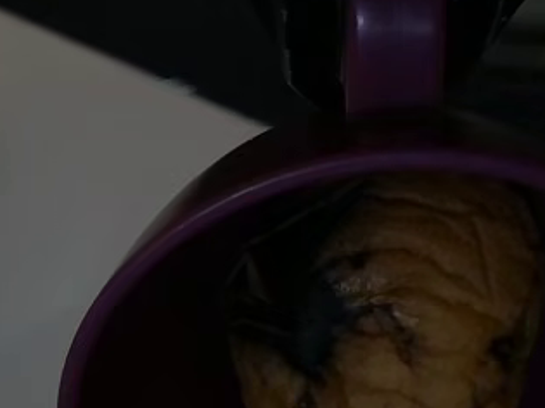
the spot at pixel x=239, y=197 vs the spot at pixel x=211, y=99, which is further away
spot at pixel x=211, y=99
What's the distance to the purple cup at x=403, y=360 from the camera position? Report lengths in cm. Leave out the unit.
10.4
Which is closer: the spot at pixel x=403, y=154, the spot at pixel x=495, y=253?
spot at pixel x=403, y=154
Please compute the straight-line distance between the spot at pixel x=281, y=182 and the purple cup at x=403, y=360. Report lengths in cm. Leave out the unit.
3.8
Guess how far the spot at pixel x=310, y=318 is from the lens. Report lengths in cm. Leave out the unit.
11.1
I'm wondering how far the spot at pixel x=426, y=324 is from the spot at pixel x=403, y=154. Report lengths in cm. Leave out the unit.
3.3
